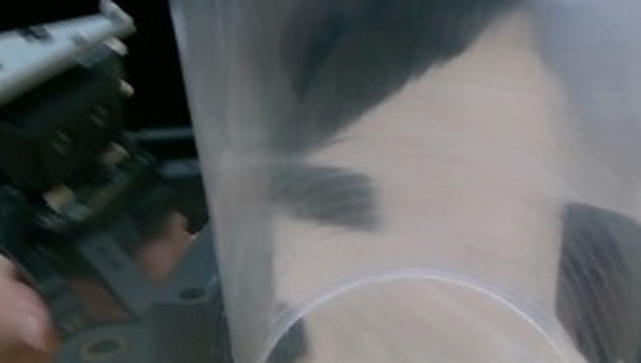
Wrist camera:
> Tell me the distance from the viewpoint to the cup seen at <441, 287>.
2.4 in.
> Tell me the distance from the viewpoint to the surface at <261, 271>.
2.5 in.
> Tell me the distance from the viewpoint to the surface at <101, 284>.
8.0 in.
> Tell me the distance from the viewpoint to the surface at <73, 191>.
8.9 in.
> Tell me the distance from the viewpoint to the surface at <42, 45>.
8.7 in.
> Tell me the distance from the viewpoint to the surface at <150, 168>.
9.3 in.
